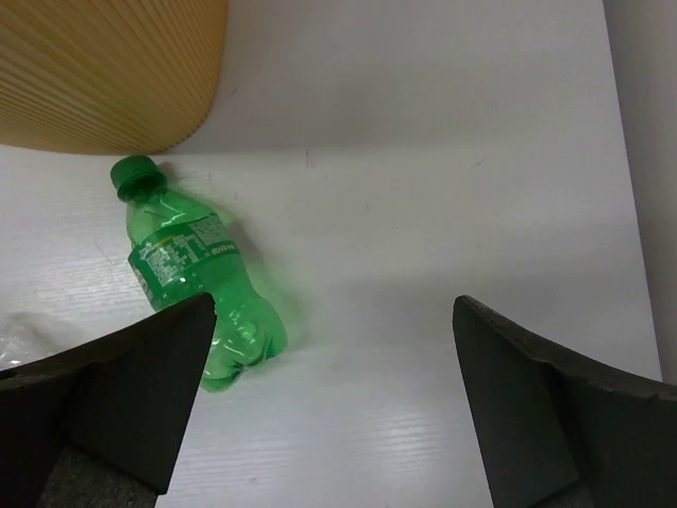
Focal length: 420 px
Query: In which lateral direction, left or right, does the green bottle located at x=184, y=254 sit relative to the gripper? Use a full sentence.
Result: The lateral correction needed for the green bottle located at x=184, y=254 is to the left.
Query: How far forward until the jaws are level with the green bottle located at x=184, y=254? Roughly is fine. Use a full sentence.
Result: The green bottle located at x=184, y=254 lies ahead of the gripper tips, along the gripper axis, by 3in.
